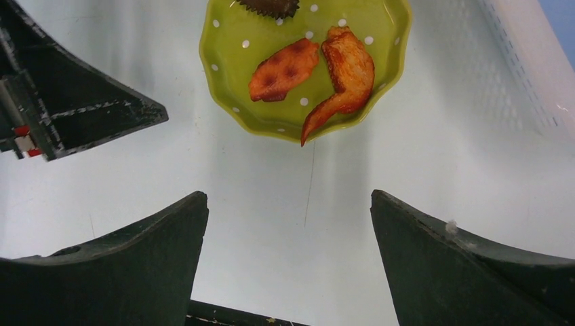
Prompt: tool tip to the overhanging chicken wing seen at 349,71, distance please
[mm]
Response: 145

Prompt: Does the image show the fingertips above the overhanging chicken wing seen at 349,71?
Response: no

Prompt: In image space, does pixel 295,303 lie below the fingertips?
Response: yes

